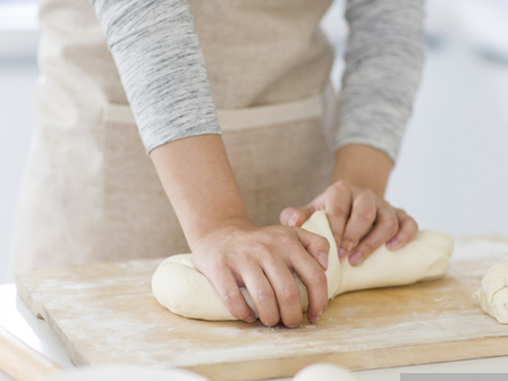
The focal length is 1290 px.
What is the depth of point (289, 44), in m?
1.433
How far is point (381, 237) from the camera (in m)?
1.260
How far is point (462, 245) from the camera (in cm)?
136.6
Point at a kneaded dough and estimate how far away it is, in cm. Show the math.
Pixel: (338, 274)
Edges: (154, 293), (451, 252)
Apparent size = √((451 - 154)² + (293 - 252)²) = 300 px
Physical size ≈ 28.4 cm
Distance from the camera = focal length · physical size / apparent size = 1290 · 28.4 / 300 = 122.1 cm
